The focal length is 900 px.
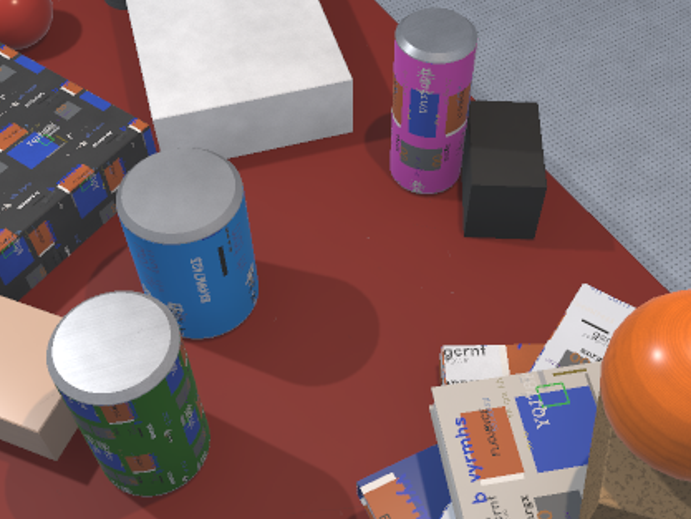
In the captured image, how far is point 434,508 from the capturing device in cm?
48.0

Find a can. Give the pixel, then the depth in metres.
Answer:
(131, 390), 0.435 metres

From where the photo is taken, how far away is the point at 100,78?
2.437 ft

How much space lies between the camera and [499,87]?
1738mm

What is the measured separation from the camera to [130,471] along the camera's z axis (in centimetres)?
49.7

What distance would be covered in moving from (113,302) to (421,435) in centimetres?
20.5

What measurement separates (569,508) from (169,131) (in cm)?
38.5

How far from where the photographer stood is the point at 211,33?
2.262ft

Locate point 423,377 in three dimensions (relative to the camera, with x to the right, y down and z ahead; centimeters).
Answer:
(5.0, 7.5, 57.3)

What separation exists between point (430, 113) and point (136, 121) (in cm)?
20.9

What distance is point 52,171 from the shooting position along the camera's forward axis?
0.612 meters

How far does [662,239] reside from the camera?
1.511 m

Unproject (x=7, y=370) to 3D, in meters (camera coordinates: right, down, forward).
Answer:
(-0.199, 0.065, 0.536)

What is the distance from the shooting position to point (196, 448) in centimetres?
51.7
